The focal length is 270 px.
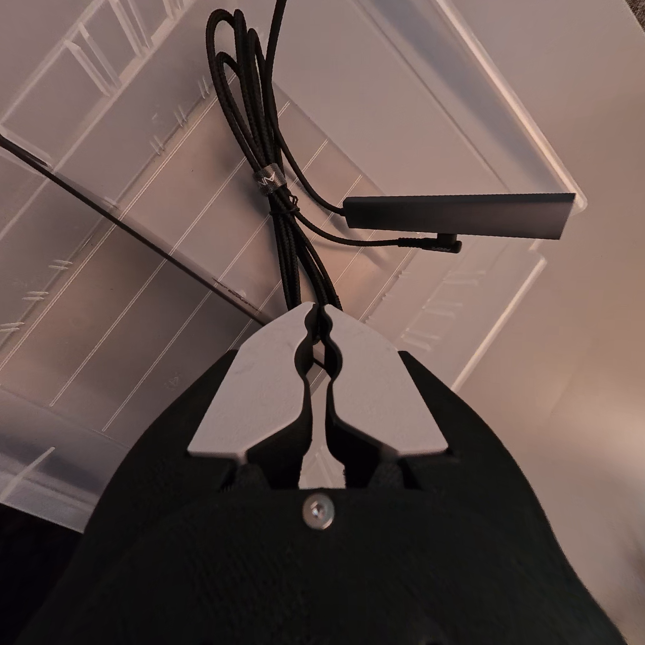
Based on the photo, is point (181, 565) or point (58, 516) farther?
point (58, 516)

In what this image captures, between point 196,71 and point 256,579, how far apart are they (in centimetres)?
22.6

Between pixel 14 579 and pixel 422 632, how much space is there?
10.60 inches

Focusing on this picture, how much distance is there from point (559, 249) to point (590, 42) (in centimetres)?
17.9

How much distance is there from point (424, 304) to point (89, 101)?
0.197 m

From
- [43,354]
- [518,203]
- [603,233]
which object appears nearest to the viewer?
[518,203]

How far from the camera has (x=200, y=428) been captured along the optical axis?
69 millimetres

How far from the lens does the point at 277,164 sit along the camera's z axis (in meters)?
0.161

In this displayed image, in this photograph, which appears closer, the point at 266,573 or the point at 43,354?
the point at 266,573

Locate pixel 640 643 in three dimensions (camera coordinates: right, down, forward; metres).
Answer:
(0.526, 0.530, 0.447)

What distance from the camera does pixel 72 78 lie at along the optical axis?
0.349ft

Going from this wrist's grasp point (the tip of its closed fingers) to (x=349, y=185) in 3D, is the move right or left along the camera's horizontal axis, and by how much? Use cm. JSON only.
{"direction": "right", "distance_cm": 2.2}

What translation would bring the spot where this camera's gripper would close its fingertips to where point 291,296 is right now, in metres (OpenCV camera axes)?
(-0.020, -0.011, 0.039)

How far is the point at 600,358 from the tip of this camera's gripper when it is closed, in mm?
346

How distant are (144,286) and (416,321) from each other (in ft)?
0.593

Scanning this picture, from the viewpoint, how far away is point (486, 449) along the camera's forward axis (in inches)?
2.55

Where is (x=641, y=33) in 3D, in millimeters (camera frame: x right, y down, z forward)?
(299, -271, 254)

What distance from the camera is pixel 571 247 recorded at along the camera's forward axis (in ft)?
0.878

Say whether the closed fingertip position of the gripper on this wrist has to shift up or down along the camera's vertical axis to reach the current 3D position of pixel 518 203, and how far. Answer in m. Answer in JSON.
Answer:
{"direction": "up", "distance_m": 0.051}

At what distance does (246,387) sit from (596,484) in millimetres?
456

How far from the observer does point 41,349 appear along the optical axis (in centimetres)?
17.1

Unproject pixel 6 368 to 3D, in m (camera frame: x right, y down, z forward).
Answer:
(-0.196, 0.029, 0.167)

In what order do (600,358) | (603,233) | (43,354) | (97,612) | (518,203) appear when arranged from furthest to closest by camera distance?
(600,358) → (603,233) → (43,354) → (518,203) → (97,612)

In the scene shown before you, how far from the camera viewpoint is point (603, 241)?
0.276 m

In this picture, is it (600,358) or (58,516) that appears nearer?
(58,516)

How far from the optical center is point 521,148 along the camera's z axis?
0.129 metres

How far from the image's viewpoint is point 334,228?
207 millimetres
